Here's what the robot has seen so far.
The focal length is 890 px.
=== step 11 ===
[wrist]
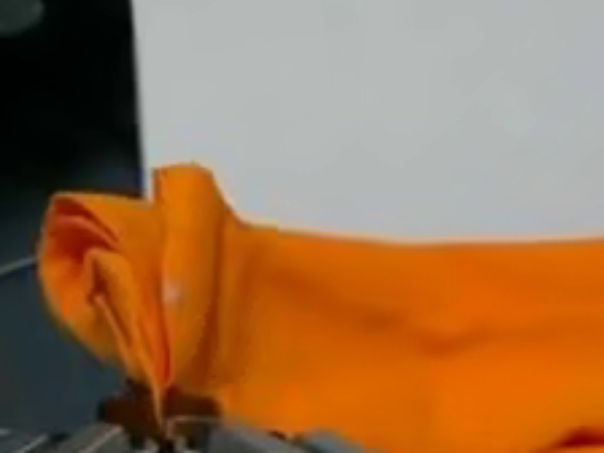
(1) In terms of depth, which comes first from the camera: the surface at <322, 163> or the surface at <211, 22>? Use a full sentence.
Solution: In the depth comparison of the surface at <322, 163> and the surface at <211, 22>, the closer one is the surface at <322, 163>.
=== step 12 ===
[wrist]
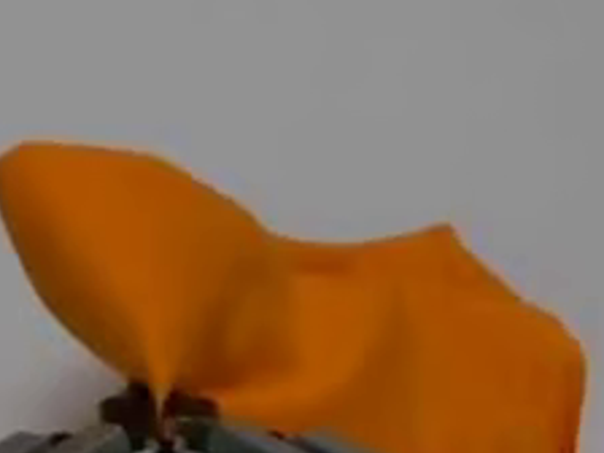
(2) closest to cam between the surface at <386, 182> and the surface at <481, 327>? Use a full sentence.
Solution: When the surface at <386, 182> and the surface at <481, 327> are compared by distance to the camera, the closer is the surface at <481, 327>.
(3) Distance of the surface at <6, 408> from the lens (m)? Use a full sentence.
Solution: Seen from the camera, the surface at <6, 408> lies at a depth of 0.334 metres.
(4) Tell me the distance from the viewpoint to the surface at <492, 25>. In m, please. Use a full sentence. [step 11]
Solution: Relative to the camera, the surface at <492, 25> sits at a depth of 0.436 metres.
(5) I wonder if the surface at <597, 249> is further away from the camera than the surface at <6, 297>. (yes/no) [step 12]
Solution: Yes
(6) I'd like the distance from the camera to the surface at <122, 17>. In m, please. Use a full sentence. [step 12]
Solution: Relative to the camera, the surface at <122, 17> sits at a depth of 0.507 metres.
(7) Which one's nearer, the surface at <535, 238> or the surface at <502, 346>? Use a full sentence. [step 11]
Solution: Of the surface at <535, 238> and the surface at <502, 346>, the one in front from the camera's view is the surface at <502, 346>.
